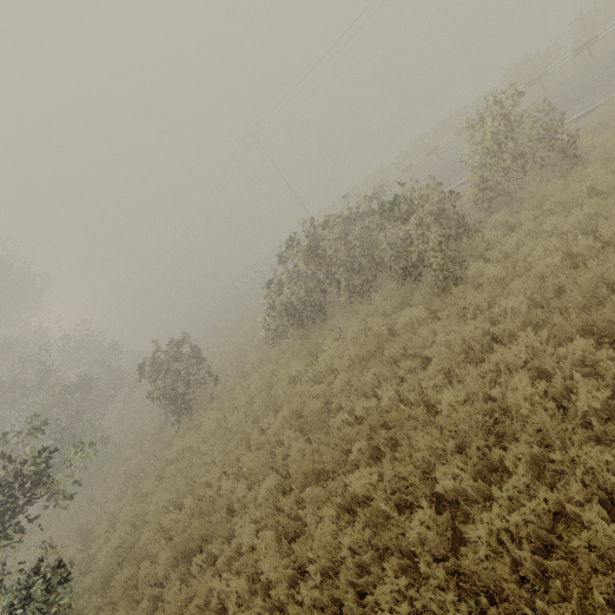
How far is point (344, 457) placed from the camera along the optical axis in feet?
23.8

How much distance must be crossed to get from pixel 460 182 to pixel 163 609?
711 inches

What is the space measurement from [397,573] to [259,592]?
2444mm

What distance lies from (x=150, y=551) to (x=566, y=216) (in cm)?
1301

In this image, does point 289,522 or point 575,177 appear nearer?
point 289,522

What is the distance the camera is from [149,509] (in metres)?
11.5

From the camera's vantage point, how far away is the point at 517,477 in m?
4.69

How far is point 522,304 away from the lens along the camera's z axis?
7.23m

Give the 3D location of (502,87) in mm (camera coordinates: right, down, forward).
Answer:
(12399, -14064, 25403)

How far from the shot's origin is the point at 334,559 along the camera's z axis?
562cm

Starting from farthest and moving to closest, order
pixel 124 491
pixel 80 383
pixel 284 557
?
pixel 80 383 > pixel 124 491 > pixel 284 557

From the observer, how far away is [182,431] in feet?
49.1

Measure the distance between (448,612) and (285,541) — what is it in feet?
10.7

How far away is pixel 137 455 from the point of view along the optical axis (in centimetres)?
1784

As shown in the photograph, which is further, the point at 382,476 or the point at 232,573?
the point at 232,573

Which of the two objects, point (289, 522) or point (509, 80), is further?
point (509, 80)

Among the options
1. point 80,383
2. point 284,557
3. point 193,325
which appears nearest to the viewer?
point 284,557

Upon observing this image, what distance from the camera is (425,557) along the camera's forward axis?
183 inches

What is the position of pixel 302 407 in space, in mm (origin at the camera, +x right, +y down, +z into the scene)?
(-176, 2716, 10193)

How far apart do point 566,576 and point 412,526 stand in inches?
64.0

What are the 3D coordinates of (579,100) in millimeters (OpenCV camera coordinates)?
(9921, -7583, 14737)
